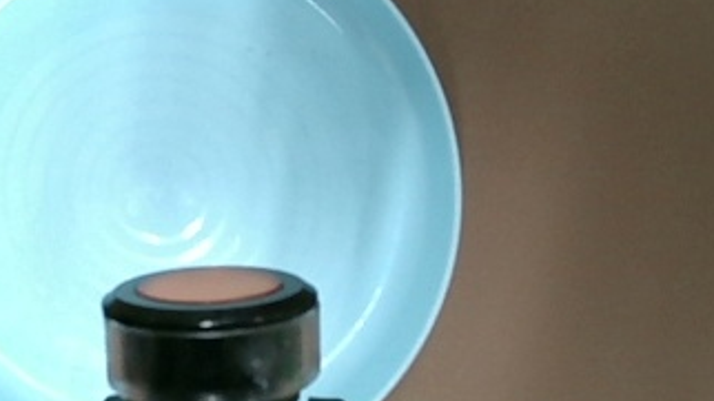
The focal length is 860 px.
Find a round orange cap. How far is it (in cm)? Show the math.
Pixel: (211, 286)
Edge pixels: (138, 285), (282, 285)
Apparent span = 282 - 138 = 144 px
Physical span ≈ 2.4 cm
Depth = focal length × physical span / apparent span = 860 × 2.4 / 144 = 14.3 cm
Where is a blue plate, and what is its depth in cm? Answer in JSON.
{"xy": [3, 145], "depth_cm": 27.0}
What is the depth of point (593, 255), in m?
0.275
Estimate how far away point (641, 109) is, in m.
0.270
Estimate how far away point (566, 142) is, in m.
0.272
